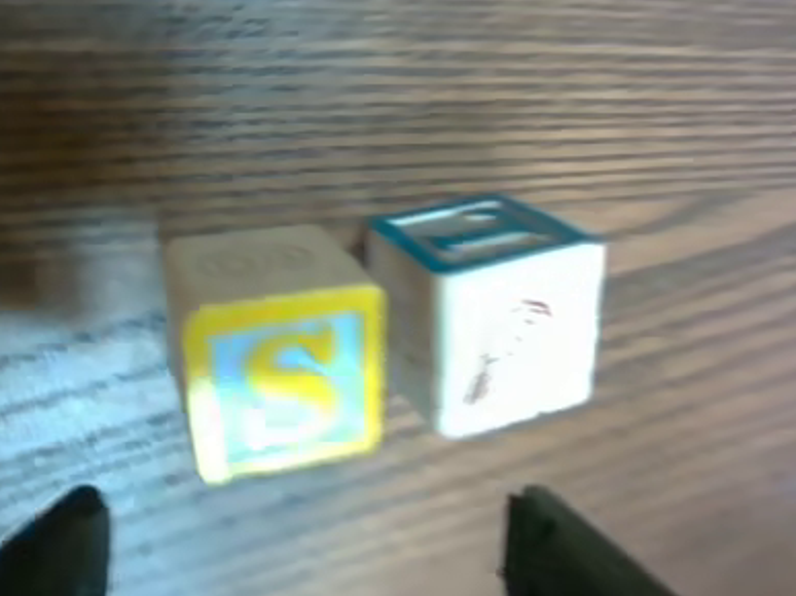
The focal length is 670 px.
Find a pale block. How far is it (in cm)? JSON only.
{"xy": [488, 268], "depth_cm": 10.2}
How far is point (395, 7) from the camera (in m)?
0.113
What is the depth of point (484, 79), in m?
0.123
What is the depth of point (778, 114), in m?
0.146
